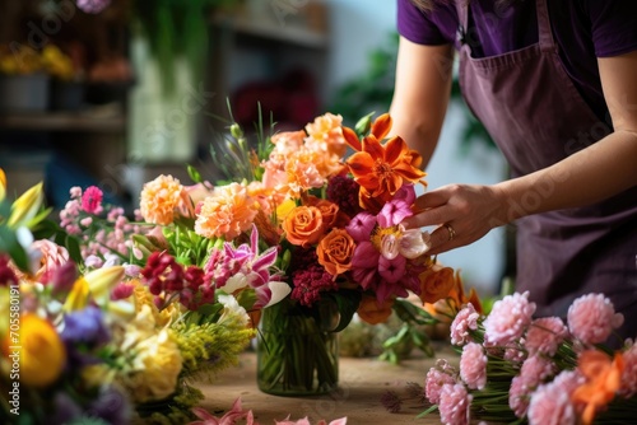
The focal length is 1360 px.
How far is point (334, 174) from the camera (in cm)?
185.7
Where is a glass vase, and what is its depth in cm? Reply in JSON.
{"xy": [297, 350], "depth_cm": 190.9}
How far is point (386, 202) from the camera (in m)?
1.758
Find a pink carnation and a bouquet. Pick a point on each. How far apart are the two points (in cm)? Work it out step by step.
Pink carnation: pixel (508, 320), depth: about 160.4 cm
Bouquet: pixel (321, 238), depth: about 177.6 cm
Offset across the image: about 24.0 cm
Depth offset = 177.6 - 160.4 = 17.2 cm
Total distance = sqrt(offset across the image^2 + depth offset^2) = sqrt(24.0^2 + 17.2^2) = 29.5 cm
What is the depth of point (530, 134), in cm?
213.6
